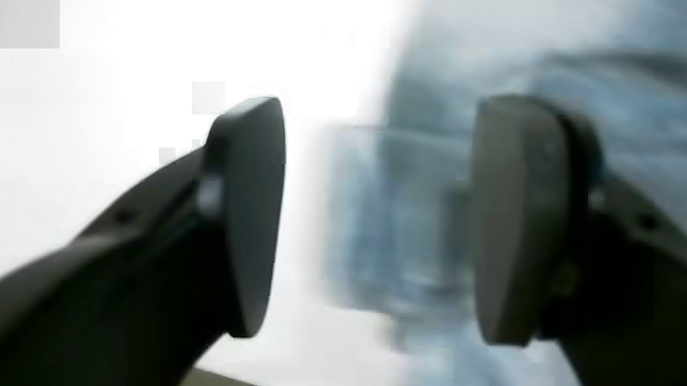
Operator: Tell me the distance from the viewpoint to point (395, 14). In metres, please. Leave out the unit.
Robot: 0.185
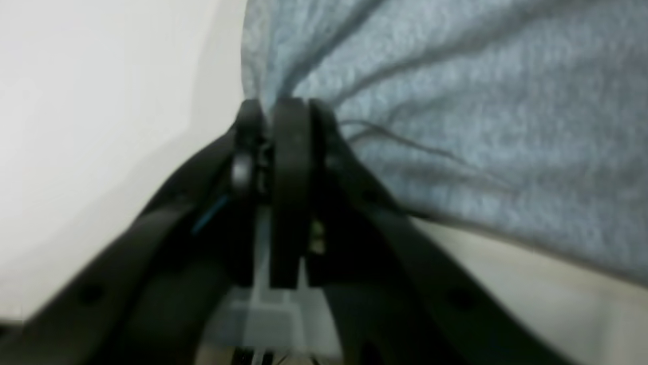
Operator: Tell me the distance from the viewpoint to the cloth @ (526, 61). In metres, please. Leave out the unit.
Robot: 0.153
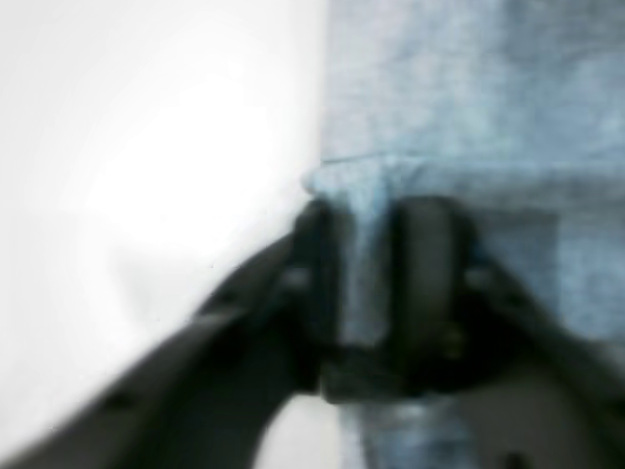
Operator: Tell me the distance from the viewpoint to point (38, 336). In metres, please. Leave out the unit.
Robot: 0.143
